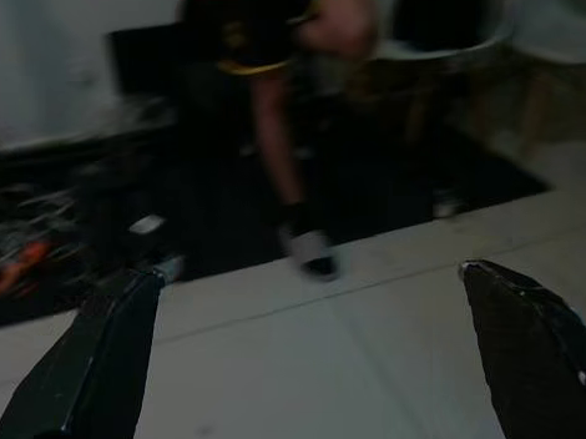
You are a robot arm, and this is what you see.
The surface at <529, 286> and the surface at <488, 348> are 0.015m apart.
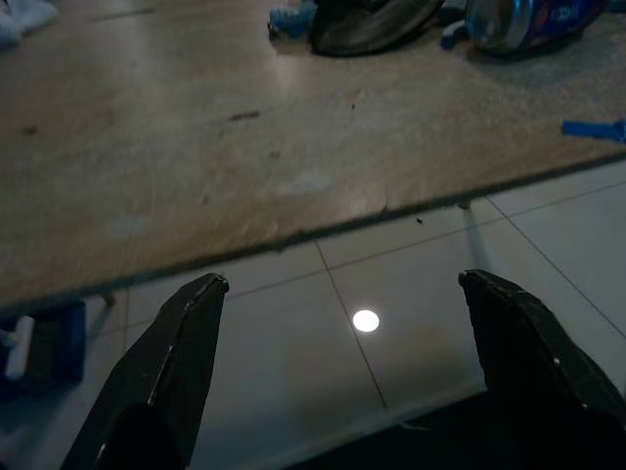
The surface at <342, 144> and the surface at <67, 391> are 0.996m apart.
